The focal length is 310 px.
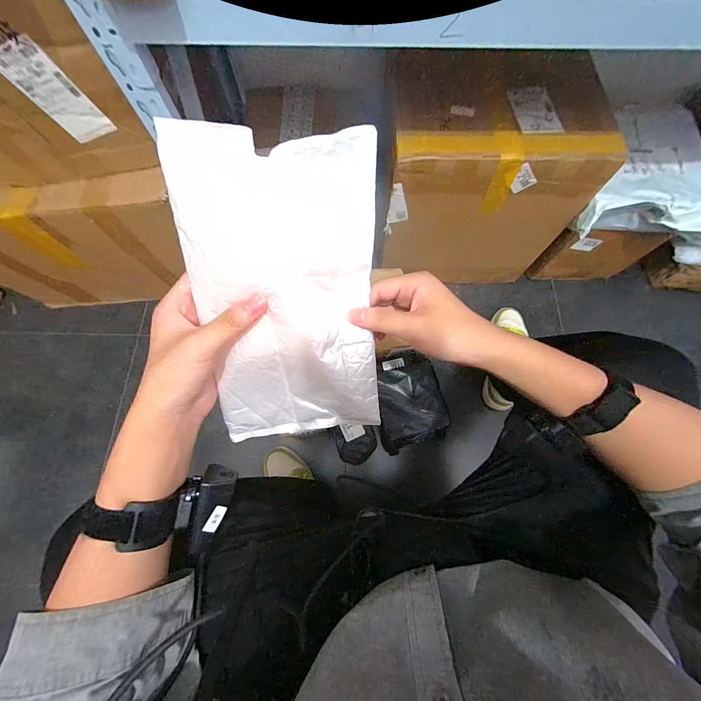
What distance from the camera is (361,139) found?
8.90 inches

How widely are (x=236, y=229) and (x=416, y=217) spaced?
23.47 inches

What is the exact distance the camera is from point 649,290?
101.7 centimetres

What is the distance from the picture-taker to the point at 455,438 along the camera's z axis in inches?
29.53

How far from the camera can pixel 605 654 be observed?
201 millimetres

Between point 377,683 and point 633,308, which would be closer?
point 377,683

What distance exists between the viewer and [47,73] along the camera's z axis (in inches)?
17.48

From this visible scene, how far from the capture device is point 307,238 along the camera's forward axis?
234mm

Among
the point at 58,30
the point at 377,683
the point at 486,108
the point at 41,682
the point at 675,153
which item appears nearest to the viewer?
the point at 41,682

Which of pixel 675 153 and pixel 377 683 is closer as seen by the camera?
pixel 377 683

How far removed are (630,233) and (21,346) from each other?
1666mm

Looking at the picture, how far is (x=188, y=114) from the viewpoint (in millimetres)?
603

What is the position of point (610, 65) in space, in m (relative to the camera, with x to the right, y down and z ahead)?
(0.595, -0.653, 0.702)

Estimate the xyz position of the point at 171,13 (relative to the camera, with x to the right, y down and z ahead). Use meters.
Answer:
(-0.218, -0.409, 0.372)

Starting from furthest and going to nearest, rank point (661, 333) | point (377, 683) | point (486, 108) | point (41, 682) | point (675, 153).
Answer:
1. point (661, 333)
2. point (675, 153)
3. point (486, 108)
4. point (377, 683)
5. point (41, 682)

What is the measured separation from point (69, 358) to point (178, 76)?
2.816ft

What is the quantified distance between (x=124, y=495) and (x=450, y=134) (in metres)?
0.713

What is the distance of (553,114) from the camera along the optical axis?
0.595 meters

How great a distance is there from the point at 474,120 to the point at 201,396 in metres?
0.689

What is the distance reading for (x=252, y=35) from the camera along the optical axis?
0.398 meters

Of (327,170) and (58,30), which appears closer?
(327,170)

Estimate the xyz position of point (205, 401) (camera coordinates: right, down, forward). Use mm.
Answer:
(-129, 45, 271)

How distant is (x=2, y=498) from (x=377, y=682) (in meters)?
1.312
